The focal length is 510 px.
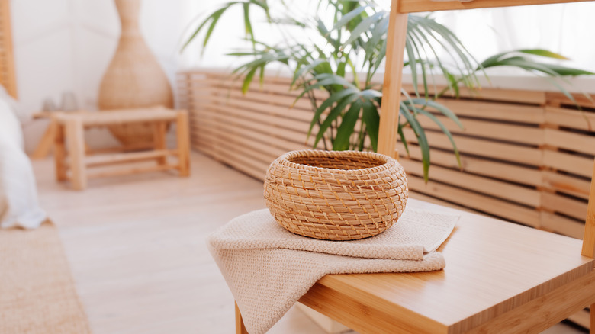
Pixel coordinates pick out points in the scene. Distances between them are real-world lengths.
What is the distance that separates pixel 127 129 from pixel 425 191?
2.43m

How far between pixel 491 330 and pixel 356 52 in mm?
887

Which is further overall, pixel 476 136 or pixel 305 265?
pixel 476 136

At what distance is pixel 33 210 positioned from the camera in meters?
2.05

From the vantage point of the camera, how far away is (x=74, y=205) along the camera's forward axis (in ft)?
7.70

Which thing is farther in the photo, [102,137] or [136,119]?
[102,137]

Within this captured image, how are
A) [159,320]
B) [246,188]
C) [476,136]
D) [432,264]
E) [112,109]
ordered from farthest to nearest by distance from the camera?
[112,109] → [246,188] → [476,136] → [159,320] → [432,264]

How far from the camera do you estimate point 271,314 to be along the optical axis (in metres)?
0.68

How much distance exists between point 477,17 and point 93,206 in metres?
1.80

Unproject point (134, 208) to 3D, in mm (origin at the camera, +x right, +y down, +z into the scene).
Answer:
(-737, 188, 2311)

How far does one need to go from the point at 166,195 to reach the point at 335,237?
197cm

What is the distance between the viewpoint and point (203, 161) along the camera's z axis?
3410 millimetres

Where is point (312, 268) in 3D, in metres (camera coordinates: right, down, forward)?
(0.02, 0.13, 0.65)

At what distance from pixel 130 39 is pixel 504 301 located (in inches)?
130

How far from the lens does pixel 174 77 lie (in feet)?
13.3

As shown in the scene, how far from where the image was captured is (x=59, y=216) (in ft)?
7.16

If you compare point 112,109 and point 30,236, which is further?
point 112,109

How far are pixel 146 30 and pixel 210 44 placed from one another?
2.40 ft

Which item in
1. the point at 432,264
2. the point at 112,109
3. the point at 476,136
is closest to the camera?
the point at 432,264

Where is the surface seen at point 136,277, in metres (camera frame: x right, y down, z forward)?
(-0.50, 0.34, 1.57)

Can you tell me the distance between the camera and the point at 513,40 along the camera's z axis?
1.42 metres

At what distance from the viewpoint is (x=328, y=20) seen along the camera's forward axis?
85.0 inches

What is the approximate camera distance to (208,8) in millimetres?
3529
